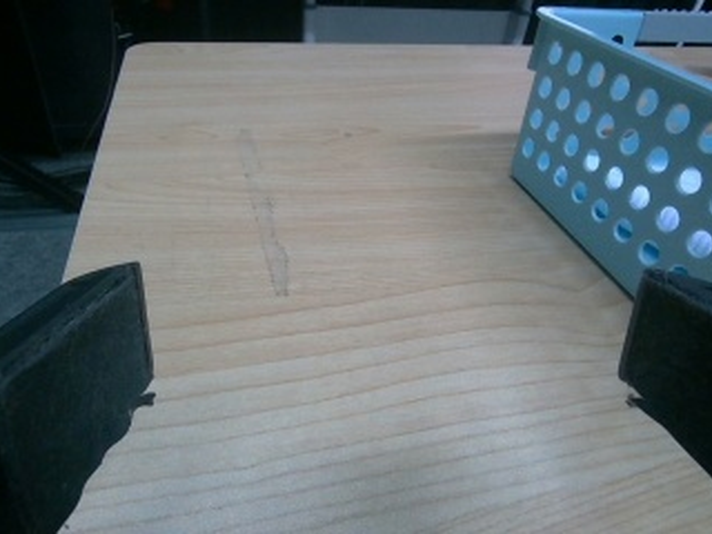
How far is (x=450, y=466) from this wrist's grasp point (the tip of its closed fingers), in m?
0.06

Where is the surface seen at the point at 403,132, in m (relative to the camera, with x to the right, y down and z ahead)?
(0.031, -0.088, 0.316)

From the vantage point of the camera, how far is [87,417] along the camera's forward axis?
0.07m

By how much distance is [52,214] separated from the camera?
3.261 ft

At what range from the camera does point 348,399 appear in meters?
0.15

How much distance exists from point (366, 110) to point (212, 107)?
105 mm

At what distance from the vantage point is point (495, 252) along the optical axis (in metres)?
0.22

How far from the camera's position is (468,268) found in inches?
8.36

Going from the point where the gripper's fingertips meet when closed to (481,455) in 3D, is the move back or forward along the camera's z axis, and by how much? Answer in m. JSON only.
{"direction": "forward", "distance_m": 0.031}

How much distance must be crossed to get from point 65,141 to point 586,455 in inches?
54.56

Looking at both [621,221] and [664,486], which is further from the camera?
[621,221]

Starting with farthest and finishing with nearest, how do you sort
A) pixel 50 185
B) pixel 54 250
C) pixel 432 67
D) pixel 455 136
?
pixel 50 185 > pixel 54 250 > pixel 432 67 > pixel 455 136

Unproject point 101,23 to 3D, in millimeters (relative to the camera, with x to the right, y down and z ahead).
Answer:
(-574, -549, 1063)

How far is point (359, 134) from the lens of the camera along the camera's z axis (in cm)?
30.8

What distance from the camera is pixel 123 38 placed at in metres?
1.06

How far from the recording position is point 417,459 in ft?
0.46

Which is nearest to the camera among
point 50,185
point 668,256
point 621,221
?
point 668,256

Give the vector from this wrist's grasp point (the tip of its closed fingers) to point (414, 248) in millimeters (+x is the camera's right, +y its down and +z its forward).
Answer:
(21, -16, 107)

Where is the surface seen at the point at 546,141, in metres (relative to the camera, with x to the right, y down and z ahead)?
(0.095, -0.063, 0.243)

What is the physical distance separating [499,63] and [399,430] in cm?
41.5

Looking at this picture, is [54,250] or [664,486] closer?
[664,486]

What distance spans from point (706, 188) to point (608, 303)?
0.06 meters

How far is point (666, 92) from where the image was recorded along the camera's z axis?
6.83 inches

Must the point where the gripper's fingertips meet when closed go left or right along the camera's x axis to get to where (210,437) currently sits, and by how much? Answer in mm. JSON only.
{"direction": "left", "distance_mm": 49}

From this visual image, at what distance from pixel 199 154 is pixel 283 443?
18.5 centimetres

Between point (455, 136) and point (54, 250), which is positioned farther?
point (54, 250)

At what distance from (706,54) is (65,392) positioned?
687 millimetres
